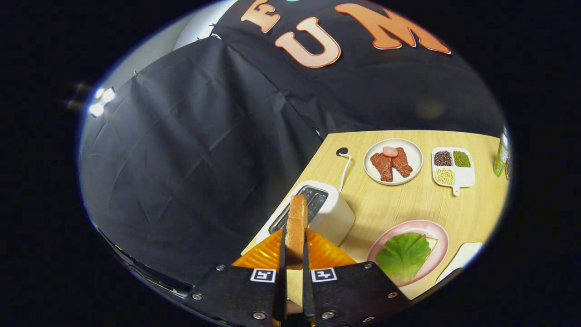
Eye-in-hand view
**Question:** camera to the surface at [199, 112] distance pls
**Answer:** 67.4 centimeters

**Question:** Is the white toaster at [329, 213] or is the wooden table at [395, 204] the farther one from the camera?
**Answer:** the wooden table

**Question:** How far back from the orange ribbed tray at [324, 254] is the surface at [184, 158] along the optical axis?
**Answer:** 56.0 centimeters

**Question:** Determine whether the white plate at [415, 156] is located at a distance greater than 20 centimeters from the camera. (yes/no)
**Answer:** yes

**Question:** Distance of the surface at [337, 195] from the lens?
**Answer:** 27.6 centimeters

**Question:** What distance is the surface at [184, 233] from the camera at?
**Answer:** 62.7 centimeters

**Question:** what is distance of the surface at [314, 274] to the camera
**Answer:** 6.1 centimeters

